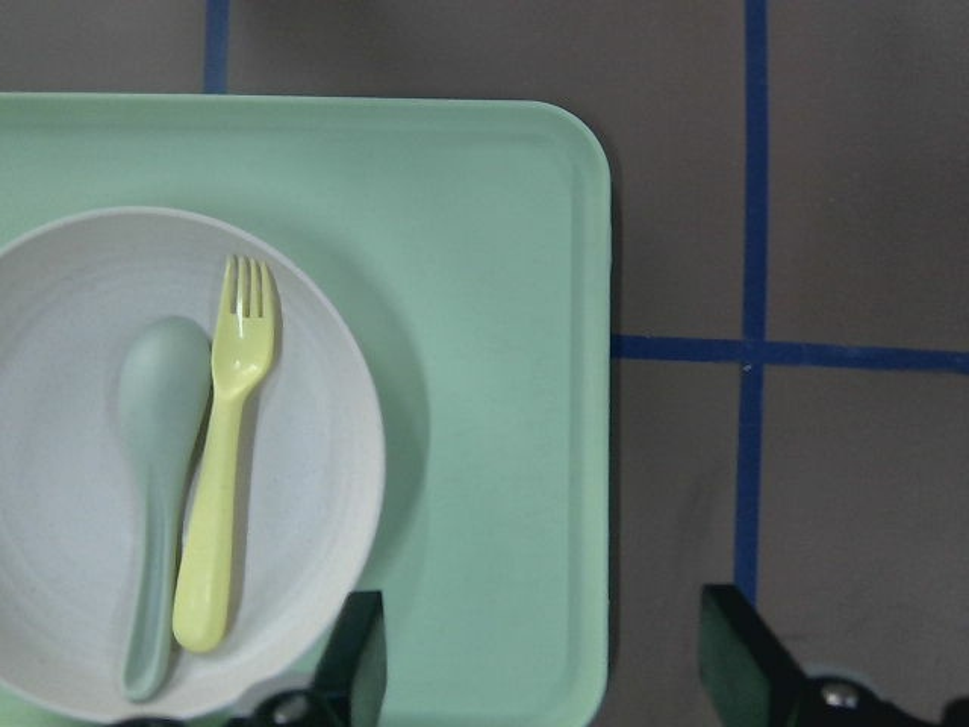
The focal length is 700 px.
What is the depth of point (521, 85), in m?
0.308
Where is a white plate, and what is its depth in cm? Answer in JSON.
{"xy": [93, 276], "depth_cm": 29.3}
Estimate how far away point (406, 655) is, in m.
0.294
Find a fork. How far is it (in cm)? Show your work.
Location: (244, 341)
Opposite edges: (197, 652), (256, 261)
Size in the image = √((256 − 197)² + (652 − 261)²) = 395 px
Real size ≈ 16.1 cm
Distance from the camera = focal length × real size / size in the image = 700 × 16.1 / 395 = 28.5 cm
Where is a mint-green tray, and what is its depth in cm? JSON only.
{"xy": [448, 220], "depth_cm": 30.5}
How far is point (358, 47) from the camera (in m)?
0.309
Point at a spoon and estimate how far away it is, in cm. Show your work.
Location: (167, 379)
Opposite edges: (164, 318), (164, 679)
Size in the image = 679 − 318 = 361 px
Real size ≈ 15.0 cm
Distance from the camera = focal length × real size / size in the image = 700 × 15.0 / 361 = 29.1 cm
